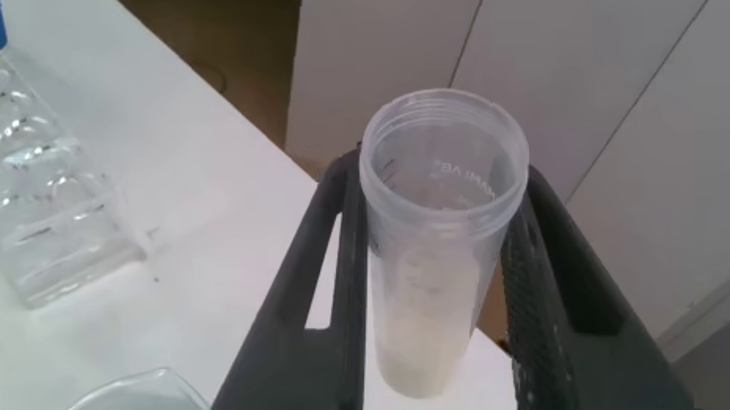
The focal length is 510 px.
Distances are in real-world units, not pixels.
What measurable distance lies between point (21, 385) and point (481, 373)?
0.316 metres

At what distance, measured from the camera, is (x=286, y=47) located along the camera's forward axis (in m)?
2.005

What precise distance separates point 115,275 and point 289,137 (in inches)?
43.88

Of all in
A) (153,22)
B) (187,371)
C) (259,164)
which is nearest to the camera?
(187,371)

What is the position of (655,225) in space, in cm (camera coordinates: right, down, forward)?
(51.4, 3.6, 87.4)

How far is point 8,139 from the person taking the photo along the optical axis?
15.05 inches

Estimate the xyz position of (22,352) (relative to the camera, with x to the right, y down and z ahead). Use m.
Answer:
(-0.228, 0.098, 0.350)

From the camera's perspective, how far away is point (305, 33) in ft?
4.074

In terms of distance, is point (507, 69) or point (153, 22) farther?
point (153, 22)

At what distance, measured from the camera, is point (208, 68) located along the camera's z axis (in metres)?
1.839

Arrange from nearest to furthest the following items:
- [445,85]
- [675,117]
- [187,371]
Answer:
[187,371] → [675,117] → [445,85]

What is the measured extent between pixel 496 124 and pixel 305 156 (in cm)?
143.7

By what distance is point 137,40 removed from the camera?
1.954ft

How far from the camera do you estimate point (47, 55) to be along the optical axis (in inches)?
21.67

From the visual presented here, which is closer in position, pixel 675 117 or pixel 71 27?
pixel 71 27

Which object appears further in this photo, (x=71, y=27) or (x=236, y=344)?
(x=71, y=27)

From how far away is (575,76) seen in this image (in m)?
1.005

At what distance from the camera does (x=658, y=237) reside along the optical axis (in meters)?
0.866

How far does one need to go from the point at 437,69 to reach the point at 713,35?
1.930ft

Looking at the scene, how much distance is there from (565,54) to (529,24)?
0.098m

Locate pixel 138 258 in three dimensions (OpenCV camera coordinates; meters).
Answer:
(-0.177, 0.042, 0.408)

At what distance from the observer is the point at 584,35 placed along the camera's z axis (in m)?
0.953

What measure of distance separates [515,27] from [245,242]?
33.44 inches
